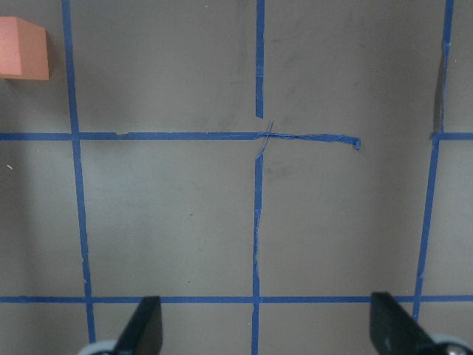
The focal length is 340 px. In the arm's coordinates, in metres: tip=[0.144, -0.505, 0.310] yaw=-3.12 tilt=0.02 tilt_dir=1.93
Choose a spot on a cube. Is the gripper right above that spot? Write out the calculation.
Cube: pixel (24, 53)
Where the gripper would land: (246, 190)
Offset right in the picture ≈ -0.251 m
Offset up in the picture ≈ 0.172 m
Picture right, in the arm's axes = (cos(yaw), sin(yaw)) = (cos(-3.12), sin(-3.12)) = (-1.000, -0.022)
Picture up, in the arm's axes = (-sin(yaw), cos(yaw)) = (0.022, -1.000)
Move = offset right × picture right + offset up × picture up = -0.251 × (-1.000, -0.022) + 0.172 × (0.022, -1.000) = (0.255, -0.166) m
Target = tip + move = (0.144, -0.505) + (0.255, -0.166) = (0.399, -0.671) m
Length of the move = √(0.255² + (-0.166)²) = 0.304 m
Lined up (within 0.02 m)? 0.304 ≥ 0.02, so no
